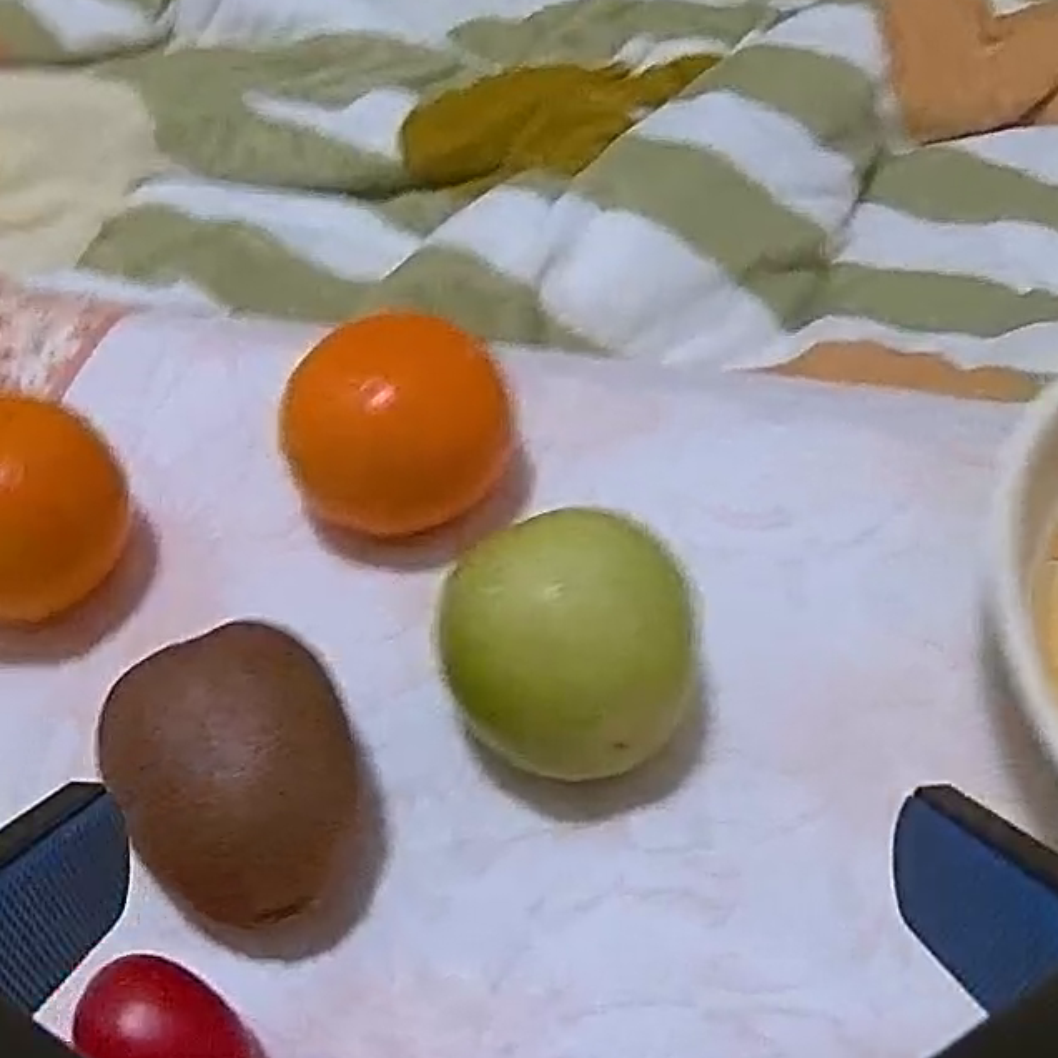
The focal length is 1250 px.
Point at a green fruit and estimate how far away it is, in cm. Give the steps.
Position in the image: (573, 616)
Endpoints: (551, 510), (584, 779)
Size in pixels = sqrt((584 - 551)**2 + (779 - 510)**2) = 271 px
Real size ~ 5.4 cm
Depth = focal length * real size / size in pixels = 1250 * 5.4 / 271 = 24.9 cm
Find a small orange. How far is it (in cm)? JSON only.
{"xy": [9, 504], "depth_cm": 26.8}
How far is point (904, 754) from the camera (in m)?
0.26
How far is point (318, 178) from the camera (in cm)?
73.1
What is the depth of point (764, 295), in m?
0.64
